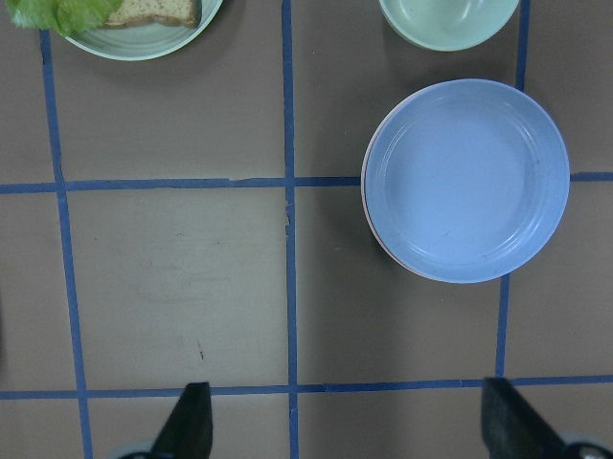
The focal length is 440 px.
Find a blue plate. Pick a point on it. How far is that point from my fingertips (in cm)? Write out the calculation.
Where the fingertips would meet: at (343, 390), depth ≈ 16.0 cm
Blue plate: at (466, 176), depth ≈ 47.2 cm
Forward = object depth - fingertip depth = 47.2 - 16.0 = 31.2 cm
Right of the fingertips ≈ 15.5 cm
Down from the fingertips ≈ -11.6 cm
Distance = √(forward² + right² + down²) = √(31.2² + 15.5² + (-11.6)²) = 36.7 cm
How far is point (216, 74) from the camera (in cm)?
45.5
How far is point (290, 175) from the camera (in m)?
0.47
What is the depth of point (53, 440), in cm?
52.0
